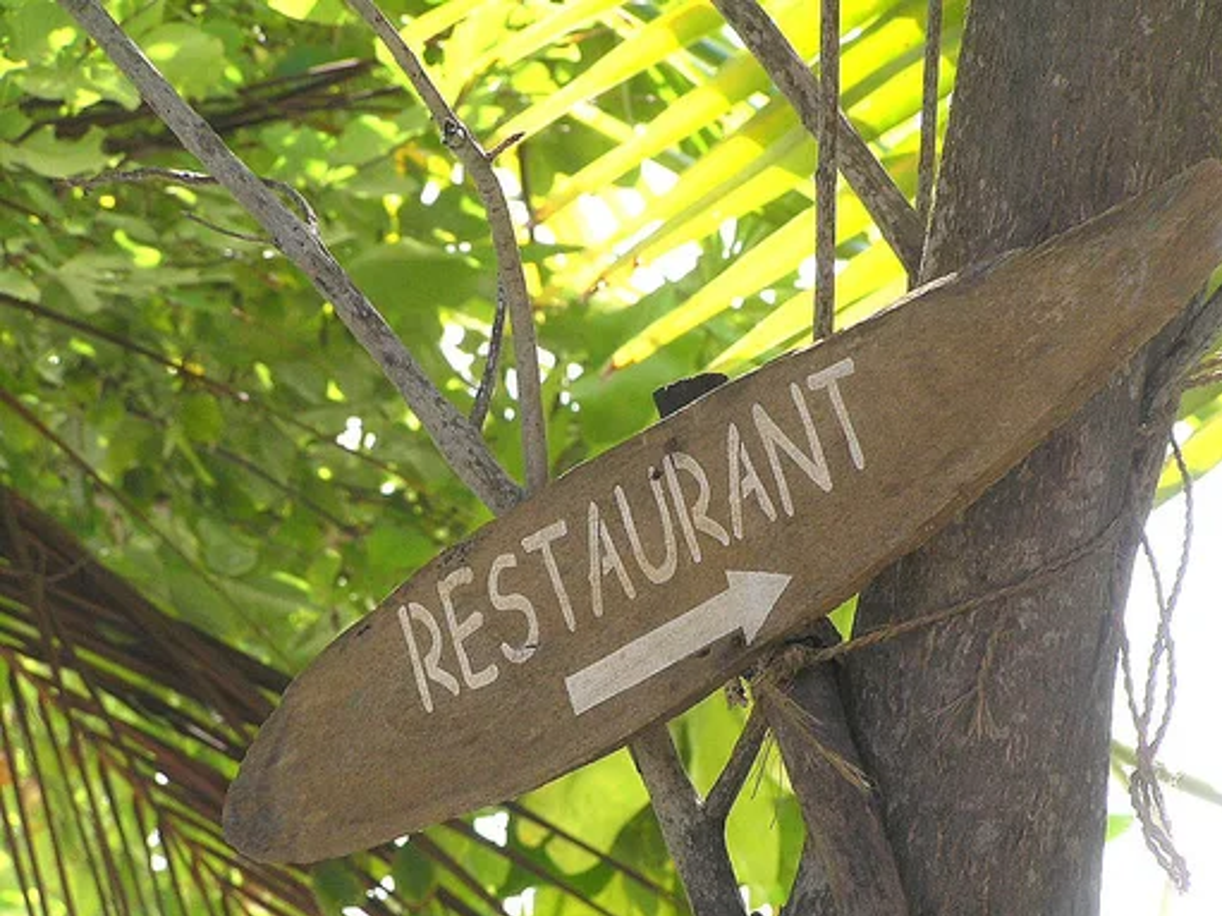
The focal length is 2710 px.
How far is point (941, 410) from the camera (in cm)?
174.5
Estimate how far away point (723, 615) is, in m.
1.79
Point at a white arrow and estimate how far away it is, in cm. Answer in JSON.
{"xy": [680, 637], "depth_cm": 180.0}
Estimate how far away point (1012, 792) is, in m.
1.81
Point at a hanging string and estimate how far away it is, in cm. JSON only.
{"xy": [1149, 694], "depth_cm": 185.6}
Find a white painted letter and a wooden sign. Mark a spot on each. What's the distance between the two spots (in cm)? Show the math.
White painted letter: at (792, 450), depth ≈ 177.5 cm
Wooden sign: at (706, 536), depth ≈ 179.6 cm
Gap in the image plane ≈ 8.0 cm
Depth gap = 179.6 − 177.5 = 2.1 cm
Total distance = √(gap in the image plane² + depth gap²) = √(8.0² + 2.1²) = 8.3 cm
